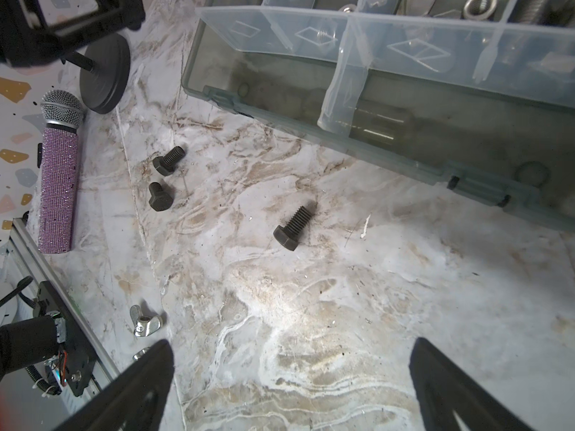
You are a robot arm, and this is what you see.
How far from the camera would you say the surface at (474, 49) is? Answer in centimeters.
12.4cm

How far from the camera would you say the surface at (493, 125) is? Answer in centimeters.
15.0cm

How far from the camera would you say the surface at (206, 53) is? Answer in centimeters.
22.6cm

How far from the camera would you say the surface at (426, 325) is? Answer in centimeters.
16.4cm

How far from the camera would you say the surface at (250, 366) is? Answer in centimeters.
23.1cm

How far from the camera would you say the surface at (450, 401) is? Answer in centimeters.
7.2cm

